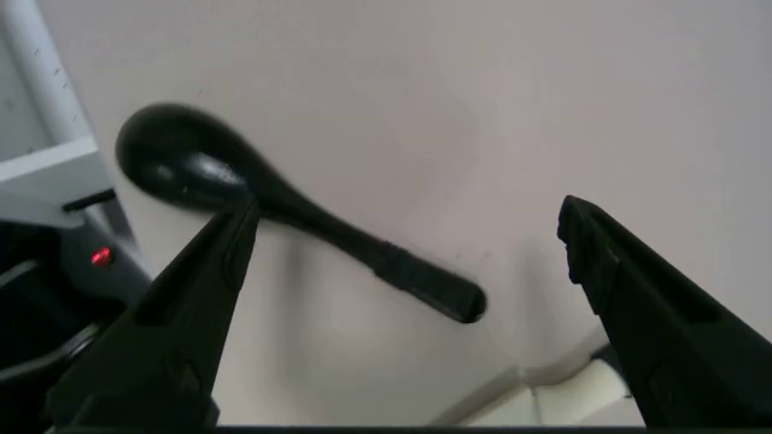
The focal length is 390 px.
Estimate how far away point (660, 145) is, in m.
0.226
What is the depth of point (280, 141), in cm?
17.6
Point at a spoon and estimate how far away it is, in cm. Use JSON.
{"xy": [192, 169], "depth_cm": 14.4}
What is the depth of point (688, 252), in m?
0.223
